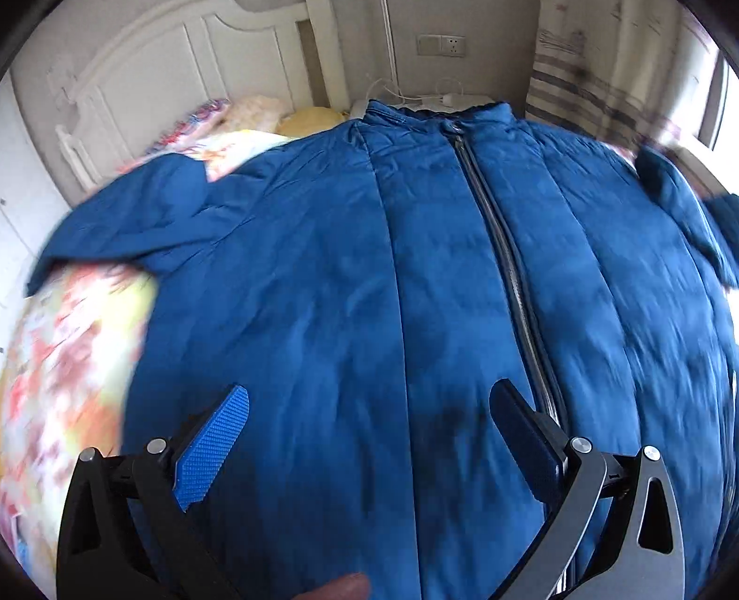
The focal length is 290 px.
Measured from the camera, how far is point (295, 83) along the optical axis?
788mm

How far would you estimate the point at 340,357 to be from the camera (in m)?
0.143

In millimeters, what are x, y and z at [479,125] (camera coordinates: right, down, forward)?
(125, -199, 267)

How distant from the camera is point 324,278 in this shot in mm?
177

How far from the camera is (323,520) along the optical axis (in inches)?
3.83

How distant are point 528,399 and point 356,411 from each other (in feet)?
0.271

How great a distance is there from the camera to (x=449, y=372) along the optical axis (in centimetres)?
13.1

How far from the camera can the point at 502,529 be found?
3.28 inches

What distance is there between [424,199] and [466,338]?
12.0 cm

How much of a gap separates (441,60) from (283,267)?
1026mm

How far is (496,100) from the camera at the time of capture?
82.7cm

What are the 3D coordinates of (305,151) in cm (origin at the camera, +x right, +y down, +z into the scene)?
(-7.3, -16.8, 29.0)

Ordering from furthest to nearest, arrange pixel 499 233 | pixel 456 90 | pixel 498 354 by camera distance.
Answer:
pixel 456 90, pixel 499 233, pixel 498 354

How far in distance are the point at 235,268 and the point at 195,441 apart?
15.1 cm

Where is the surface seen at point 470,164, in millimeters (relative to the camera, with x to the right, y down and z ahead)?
(93, -126, 233)

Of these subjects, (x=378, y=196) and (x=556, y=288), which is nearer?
(x=556, y=288)

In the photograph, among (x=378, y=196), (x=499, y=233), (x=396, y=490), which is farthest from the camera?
(x=378, y=196)

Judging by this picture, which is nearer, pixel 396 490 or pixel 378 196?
pixel 396 490

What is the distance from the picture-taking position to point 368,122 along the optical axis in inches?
12.01

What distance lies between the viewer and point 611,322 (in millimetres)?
126

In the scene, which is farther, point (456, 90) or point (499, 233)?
point (456, 90)

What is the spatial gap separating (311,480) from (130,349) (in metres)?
0.199

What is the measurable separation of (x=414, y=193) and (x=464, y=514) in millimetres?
215
